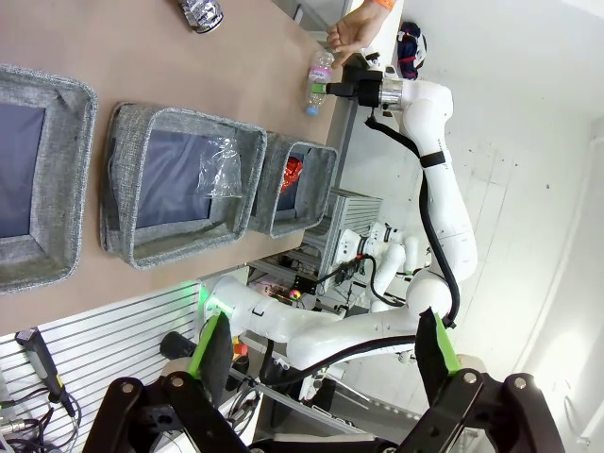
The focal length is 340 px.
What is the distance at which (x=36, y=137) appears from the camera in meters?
0.301

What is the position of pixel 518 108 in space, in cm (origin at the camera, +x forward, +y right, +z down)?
(282.7, 214.0, -124.3)

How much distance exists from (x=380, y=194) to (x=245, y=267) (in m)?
2.680

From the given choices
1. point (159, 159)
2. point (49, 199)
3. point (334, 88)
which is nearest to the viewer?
point (49, 199)

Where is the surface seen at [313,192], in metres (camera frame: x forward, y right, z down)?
(0.987, 0.023, -0.112)

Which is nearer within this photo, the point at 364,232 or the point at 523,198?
the point at 364,232

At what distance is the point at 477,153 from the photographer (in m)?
3.104

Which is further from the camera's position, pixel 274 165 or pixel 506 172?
pixel 506 172

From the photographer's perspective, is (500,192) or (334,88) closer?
(334,88)

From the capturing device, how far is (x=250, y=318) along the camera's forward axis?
0.930 m

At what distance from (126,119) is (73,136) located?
0.074m

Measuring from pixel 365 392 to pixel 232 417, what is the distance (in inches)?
128.57

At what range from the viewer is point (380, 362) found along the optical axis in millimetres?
3749

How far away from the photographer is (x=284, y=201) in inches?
35.94

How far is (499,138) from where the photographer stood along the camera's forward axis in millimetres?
2974

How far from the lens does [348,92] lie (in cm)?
77.3

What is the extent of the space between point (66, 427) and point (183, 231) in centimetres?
56.9

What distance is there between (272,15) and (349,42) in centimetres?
17.8

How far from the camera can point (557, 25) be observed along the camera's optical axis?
138.4cm

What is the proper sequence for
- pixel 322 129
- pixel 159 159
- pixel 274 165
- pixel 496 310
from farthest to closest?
pixel 496 310, pixel 322 129, pixel 274 165, pixel 159 159

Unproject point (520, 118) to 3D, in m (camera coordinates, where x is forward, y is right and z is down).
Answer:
(2.834, 2.151, -1.134)

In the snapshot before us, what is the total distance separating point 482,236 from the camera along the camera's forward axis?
10.423 ft

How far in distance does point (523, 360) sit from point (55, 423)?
399.7 centimetres
